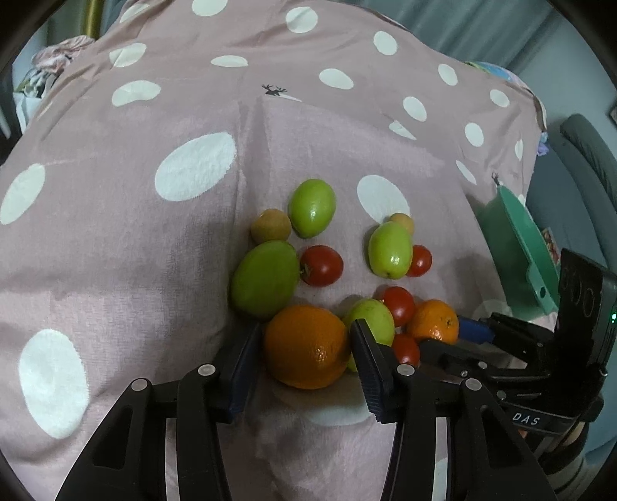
Prompt: How far into the scene is the surface at [289, 379], counting from the camera? Answer in millimetres. Say it as you would aloud.
Response: One hundred one millimetres

Prompt: Tell me: the surface at [157, 146] or the surface at [334, 166], which is nearer the camera?
Response: The surface at [157, 146]

Prompt: I'd like the distance from the camera to the surface at [335, 268]. Answer in millimetres. Say it as you would aloud.
Response: One hundred fifty-three millimetres

Prompt: Depth estimate for the surface at [190, 288], please. Answer in millimetres. Say it as you would aloud.
Response: One hundred ten millimetres

Prompt: From the camera's point of view, is the surface at [299, 69] or the surface at [389, 211] farther away?
Response: The surface at [299, 69]

